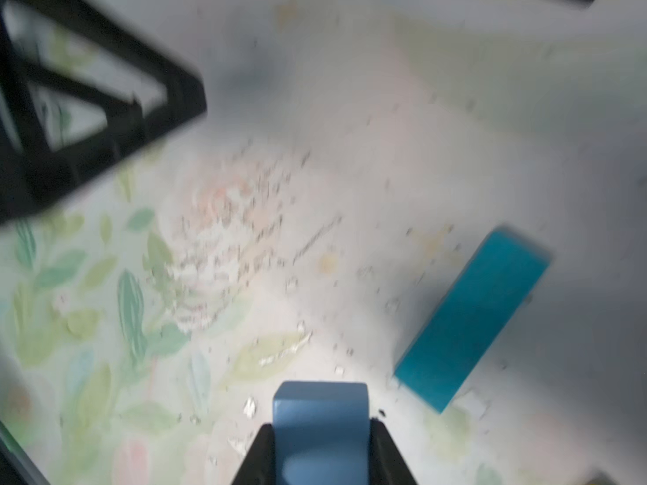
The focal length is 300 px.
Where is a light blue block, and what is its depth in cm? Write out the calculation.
Position in the image: (320, 412)
Endpoints: (275, 450), (368, 450)
Size in pixels = 368 − 275 = 93 px
Actual size ≈ 2.6 cm
Depth = focal length × actual size / size in pixels = 300 × 2.6 / 93 = 8.4 cm
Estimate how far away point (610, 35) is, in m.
0.161
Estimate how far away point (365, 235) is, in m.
0.184
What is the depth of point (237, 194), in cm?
20.9
